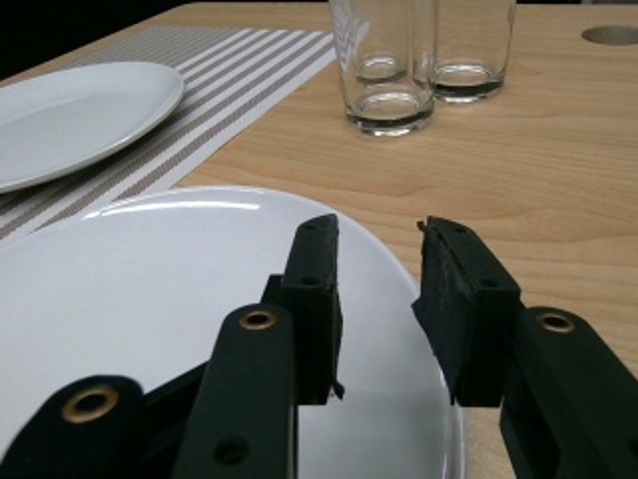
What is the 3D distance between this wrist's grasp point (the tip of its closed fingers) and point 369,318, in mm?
40

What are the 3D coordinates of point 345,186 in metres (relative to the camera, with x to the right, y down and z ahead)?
(0.015, -0.028, 0.230)

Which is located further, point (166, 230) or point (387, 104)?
point (387, 104)

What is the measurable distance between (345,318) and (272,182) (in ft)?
0.38

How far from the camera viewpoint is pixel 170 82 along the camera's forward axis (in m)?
0.34

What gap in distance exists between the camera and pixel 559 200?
0.20 metres

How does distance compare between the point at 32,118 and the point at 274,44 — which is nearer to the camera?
the point at 32,118

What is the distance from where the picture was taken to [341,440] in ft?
0.40

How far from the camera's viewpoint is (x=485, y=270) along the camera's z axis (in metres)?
0.08

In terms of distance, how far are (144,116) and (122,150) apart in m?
0.04

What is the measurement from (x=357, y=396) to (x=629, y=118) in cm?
23.2

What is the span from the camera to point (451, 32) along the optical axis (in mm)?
257

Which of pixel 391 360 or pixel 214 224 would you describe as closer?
pixel 391 360

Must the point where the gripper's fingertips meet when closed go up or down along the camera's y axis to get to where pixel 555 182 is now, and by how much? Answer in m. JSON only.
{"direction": "up", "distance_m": 0.035}

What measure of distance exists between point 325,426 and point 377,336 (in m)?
0.03

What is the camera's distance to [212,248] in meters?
0.19

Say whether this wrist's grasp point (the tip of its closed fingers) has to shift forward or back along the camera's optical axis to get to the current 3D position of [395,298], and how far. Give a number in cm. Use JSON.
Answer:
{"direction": "forward", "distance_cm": 3.0}

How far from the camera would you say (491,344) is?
75 millimetres

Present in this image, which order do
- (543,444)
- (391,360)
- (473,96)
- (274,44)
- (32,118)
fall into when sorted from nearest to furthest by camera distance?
(543,444) < (391,360) < (473,96) < (32,118) < (274,44)

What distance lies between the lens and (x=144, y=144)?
11.93 inches

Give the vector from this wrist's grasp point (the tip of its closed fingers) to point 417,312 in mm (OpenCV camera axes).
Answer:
(13, 15, 14)

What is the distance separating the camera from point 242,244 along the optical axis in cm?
19.0

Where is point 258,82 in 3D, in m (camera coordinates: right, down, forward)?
(-0.049, -0.129, 0.361)

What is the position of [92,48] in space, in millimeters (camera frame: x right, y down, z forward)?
(-262, -222, 518)

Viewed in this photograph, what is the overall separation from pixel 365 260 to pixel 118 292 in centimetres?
10.7

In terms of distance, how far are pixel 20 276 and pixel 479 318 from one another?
0.19 m

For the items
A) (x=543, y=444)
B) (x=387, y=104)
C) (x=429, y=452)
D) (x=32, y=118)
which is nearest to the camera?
(x=543, y=444)
